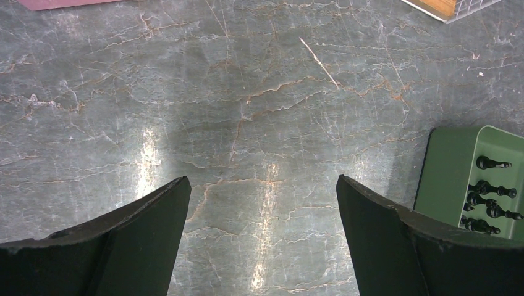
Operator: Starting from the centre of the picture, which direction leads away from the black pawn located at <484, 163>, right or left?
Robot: Left.
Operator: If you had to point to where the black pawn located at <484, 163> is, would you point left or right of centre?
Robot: Right.
